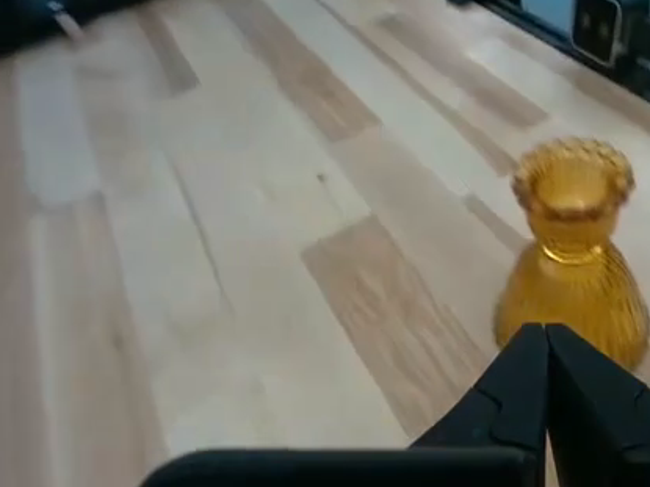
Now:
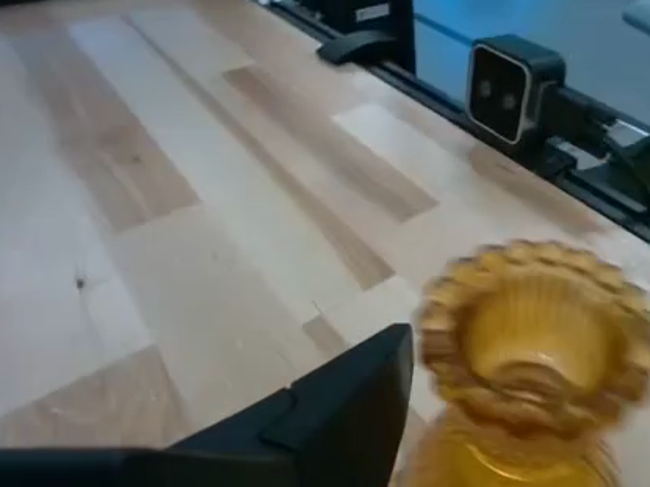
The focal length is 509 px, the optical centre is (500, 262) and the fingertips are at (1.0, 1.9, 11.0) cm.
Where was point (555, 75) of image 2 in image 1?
[642, 8]
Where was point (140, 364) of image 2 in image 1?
[368, 224]
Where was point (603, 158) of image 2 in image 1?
out of view
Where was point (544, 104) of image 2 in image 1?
[632, 31]
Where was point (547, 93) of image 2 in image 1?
[635, 22]
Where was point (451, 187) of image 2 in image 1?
[559, 102]
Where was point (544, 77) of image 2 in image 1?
[633, 9]
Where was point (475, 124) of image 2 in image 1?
[577, 50]
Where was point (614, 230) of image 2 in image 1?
out of view
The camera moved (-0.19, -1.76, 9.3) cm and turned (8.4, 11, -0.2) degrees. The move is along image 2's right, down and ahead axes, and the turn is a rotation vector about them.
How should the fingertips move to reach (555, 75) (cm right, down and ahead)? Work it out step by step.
Match in image 1: (642, 8)
Lens distortion: small, but the shift is too small to rely on once the turn is undone
Depth: about 25.8 cm
Right of the camera = (x - centre x) * depth / focal length = (555 - 500) * 25.8 / 509 = 2.8 cm
Down from the camera = (y - centre y) * depth / focal length = (75 - 262) * 25.8 / 509 = -9.5 cm
Offset = (right, down, depth) - fingertips = (2.8, -9.5, 25.8) - (1.0, 1.9, 11.0) = (1.8, -11.4, 14.8) cm
Between the fingers? no
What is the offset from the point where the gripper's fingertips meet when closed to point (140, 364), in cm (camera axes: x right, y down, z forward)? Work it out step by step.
Match in image 1: (368, 224)
Lens distortion: small
Corrected for the turn = (368, 224) rotated by (-8.4, -11, 0.2) degrees = (257, 298)
Shift in x = 257 - 140 = 117 px
Pixels from centre = 257 - 500 = -243 px
Depth = (focal length * move right - pixels from centre * move ahead) / shift = (509 * (-0.19) - (-243) * 9.3) / 117 = (-96.71 - (-2259.9)) / 117 = 2163.19 / 117 = 18.5 cm
Right of the camera: about -13.3 cm
Down from the camera: about 3.7 cm
Offset = (right, down, depth) - fingertips = (-13.3, 3.7, 18.5) - (1.0, 1.9, 11.0) = (-14.3, 1.8, 7.5) cm
Between the fingers? no
